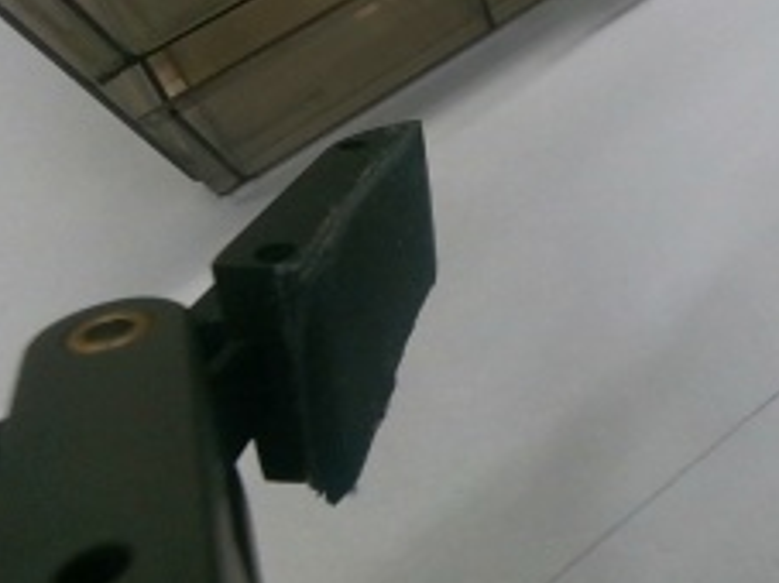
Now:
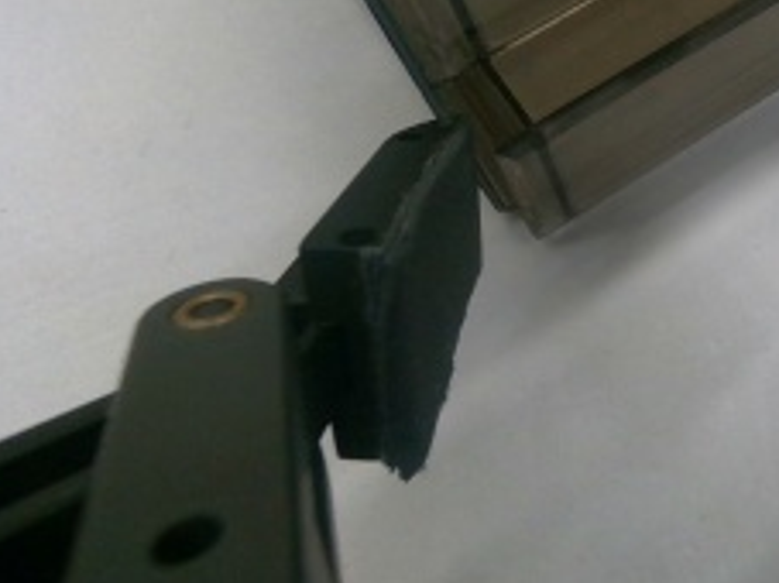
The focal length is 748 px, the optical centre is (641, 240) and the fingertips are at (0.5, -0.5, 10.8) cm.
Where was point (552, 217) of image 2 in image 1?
[224, 177]
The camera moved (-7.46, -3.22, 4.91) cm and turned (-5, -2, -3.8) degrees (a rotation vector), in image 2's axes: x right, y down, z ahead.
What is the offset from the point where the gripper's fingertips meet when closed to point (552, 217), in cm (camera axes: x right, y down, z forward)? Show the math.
Match in image 1: (224, 177)
Lens distortion: small
Without the rotation = (224, 177) rotated by (5, 2, 3.8) degrees = (260, 86)
Parallax in x = 260 - 552 = -292 px
Pixels from centre = 260 - 641 = -381 px
Depth = (focal length × move right - pixels from centre × move ahead) / parallax = (748 × (-7.46) - (-381) × 4.91) / (-292) = (-5580.08 - (-1870.71)) / (-292) = -3709.37 / (-292) = 12.7 cm
Right of the camera = (x - centre x) × depth / focal length = (552 - 641) × 12.7 / 748 = -1.5 cm
Down from the camera = (y - centre y) × depth / focal length = (217 - 240) × 12.7 / 748 = -0.4 cm
From the fingertips = (right, down, depth) - fingertips = (-1.5, -0.4, 12.7) - (0.5, -0.5, 10.8) = (-2.0, 0.1, 1.9) cm
Would the fingertips close on that exact spot? no
